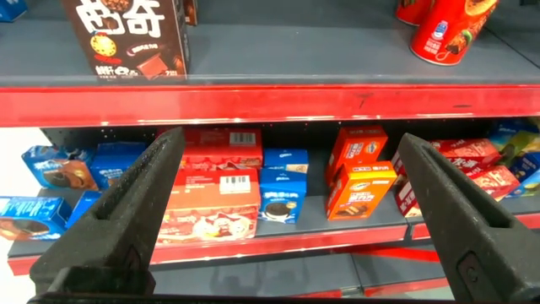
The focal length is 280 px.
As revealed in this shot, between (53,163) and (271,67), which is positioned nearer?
(271,67)

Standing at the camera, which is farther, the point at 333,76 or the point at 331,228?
the point at 331,228

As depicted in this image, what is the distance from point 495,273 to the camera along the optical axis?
0.07 m

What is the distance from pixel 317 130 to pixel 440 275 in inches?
29.14

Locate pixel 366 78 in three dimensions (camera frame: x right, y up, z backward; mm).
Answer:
(109, 86, -310)

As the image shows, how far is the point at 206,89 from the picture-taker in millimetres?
278

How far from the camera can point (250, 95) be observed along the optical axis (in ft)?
0.94

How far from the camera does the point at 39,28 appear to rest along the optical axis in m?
0.32

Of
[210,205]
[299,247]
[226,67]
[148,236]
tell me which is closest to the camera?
[148,236]

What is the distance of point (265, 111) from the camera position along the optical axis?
298mm

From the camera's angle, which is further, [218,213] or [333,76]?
[218,213]

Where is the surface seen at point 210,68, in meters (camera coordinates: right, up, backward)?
(-0.064, 0.094, -0.300)

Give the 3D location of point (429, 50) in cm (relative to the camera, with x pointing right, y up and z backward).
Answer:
(20.0, 13.2, -34.5)

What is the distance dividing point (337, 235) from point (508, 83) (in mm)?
431

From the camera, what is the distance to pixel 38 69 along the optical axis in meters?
0.27

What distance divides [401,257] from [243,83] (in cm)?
103.1

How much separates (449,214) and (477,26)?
13.07 inches

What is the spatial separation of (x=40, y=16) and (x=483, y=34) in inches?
23.58

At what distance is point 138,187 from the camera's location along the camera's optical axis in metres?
0.09

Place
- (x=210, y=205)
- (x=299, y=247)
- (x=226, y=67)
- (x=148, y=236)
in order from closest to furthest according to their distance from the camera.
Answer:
(x=148, y=236) < (x=226, y=67) < (x=210, y=205) < (x=299, y=247)

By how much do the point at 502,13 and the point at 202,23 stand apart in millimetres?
486

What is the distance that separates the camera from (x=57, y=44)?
30.3cm

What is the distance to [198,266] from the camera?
0.96 m
